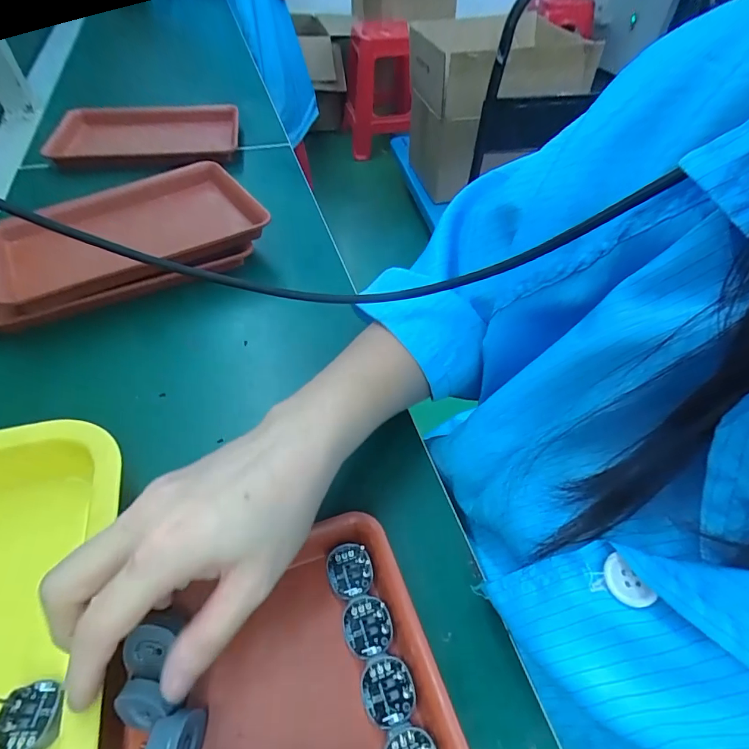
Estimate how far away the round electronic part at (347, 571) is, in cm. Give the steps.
Edges: (348, 542), (348, 600)
Real size ≈ 3.3 cm
Size in the image = 600 - 542 = 58 px
Focal length ≈ 440 px
Depth = focal length * real size / size in the image = 440 * 3.3 / 58 = 25.0 cm
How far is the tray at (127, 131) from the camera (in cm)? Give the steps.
Edges: (45, 141), (238, 136)
Real size ≈ 29.8 cm
Size in the image = sqrt((238 - 45)^2 + (141 - 136)^2) = 193 px
Depth = focal length * real size / size in the image = 440 * 29.8 / 193 = 67.9 cm
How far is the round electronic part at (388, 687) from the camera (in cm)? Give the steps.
Edges: (388, 655), (388, 728)
Real size ≈ 3.6 cm
Size in the image = 728 - 655 = 73 px
Depth = focal length * real size / size in the image = 440 * 3.6 / 73 = 21.7 cm
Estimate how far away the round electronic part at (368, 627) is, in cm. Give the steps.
Edges: (367, 595), (367, 659)
Real size ≈ 3.4 cm
Size in the image = 659 - 595 = 64 px
Depth = focal length * real size / size in the image = 440 * 3.4 / 64 = 23.4 cm
